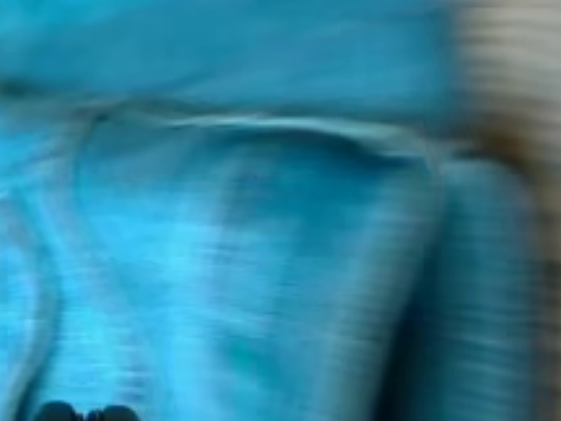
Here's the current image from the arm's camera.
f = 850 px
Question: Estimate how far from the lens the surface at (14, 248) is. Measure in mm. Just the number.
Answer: 263

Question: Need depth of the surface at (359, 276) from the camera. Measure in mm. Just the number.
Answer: 206

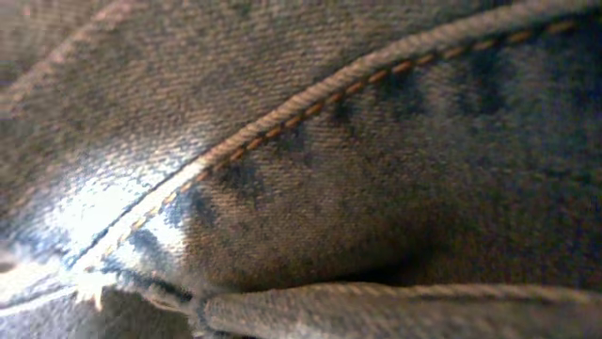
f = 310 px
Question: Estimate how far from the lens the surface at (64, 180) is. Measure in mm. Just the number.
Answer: 65

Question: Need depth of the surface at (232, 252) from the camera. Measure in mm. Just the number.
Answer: 78

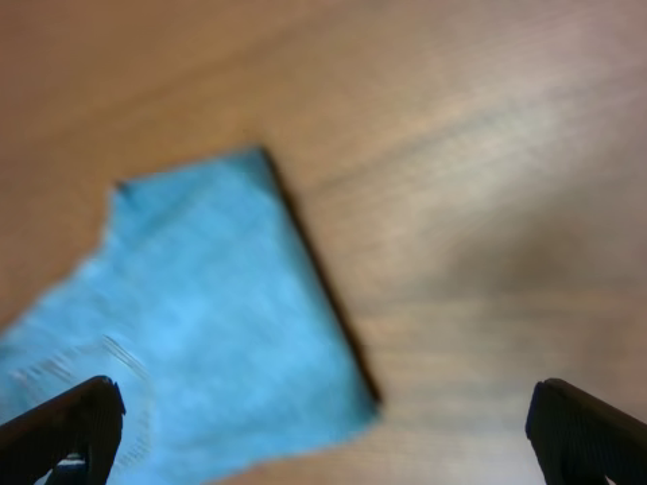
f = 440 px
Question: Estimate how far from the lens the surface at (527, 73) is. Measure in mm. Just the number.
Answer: 257

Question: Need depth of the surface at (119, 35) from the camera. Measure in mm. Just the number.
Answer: 379

